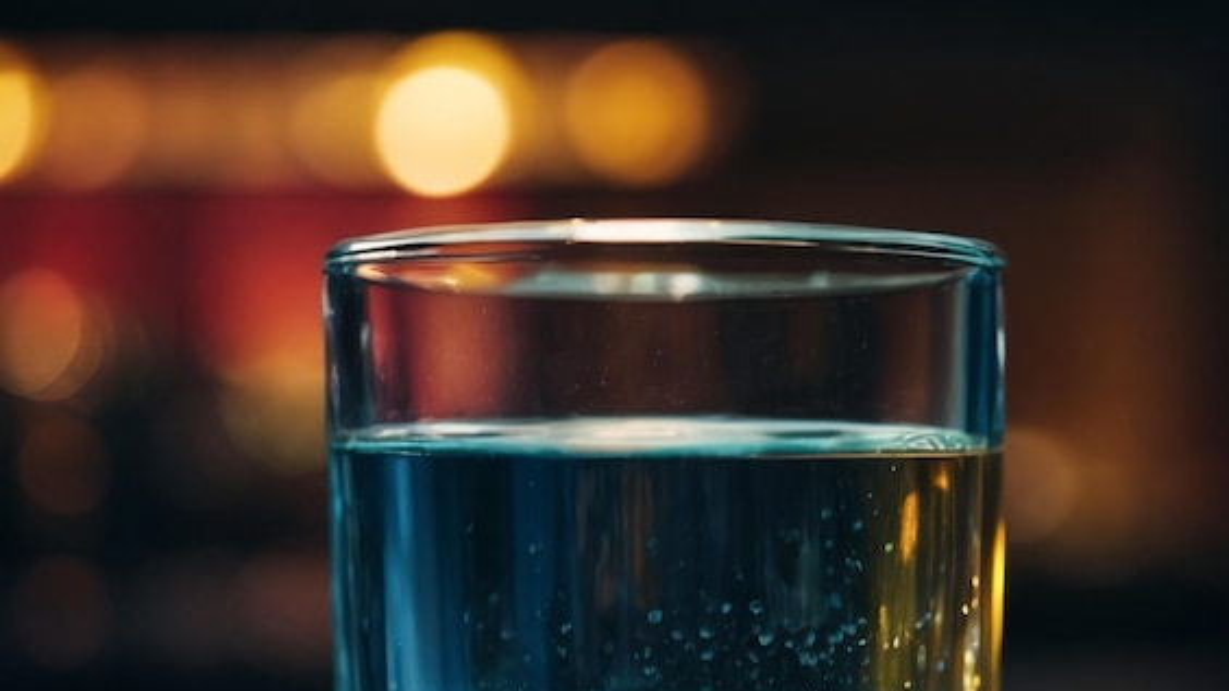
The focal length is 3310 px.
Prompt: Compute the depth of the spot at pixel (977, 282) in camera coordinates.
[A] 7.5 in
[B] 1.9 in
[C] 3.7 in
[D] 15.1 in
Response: [D] 15.1 in

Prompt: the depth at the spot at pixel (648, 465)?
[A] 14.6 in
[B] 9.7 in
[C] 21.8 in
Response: [A] 14.6 in

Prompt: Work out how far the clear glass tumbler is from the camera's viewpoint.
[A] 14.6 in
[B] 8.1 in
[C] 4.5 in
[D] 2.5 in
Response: [A] 14.6 in

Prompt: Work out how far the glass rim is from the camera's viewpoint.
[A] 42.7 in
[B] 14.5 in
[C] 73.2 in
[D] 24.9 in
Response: [B] 14.5 in

